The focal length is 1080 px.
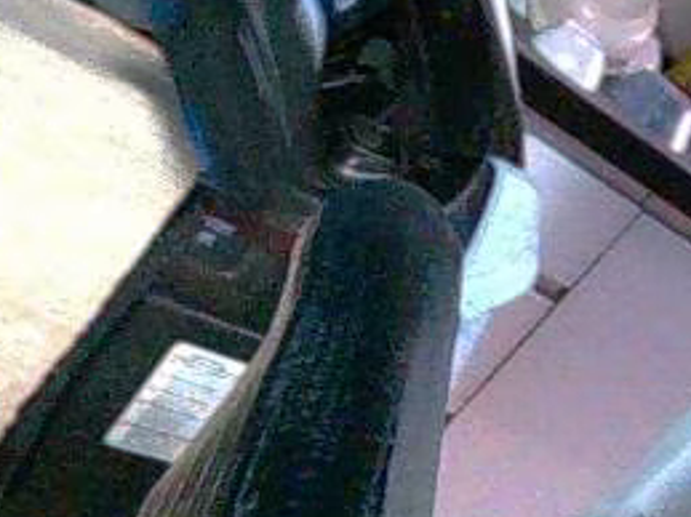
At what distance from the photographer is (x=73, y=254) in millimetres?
327

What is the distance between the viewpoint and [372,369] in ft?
0.236

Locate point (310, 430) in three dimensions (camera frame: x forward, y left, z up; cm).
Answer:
(6.7, 0.2, -1.0)

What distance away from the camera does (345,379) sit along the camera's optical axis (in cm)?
7.1

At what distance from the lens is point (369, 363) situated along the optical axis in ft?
0.236

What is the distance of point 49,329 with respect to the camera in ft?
1.117

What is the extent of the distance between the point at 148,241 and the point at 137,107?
43 mm

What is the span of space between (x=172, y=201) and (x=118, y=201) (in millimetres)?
15

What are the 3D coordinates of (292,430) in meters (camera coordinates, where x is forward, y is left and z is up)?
(0.067, 0.003, -0.010)

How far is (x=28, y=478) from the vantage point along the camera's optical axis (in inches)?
14.69

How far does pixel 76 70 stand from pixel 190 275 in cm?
7.4

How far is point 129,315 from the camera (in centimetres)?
34.4

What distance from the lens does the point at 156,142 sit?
0.310 metres

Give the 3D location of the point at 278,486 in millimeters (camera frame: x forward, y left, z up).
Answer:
(65, 4, -13)

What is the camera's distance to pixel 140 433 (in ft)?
1.227

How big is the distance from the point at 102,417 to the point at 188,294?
53 mm
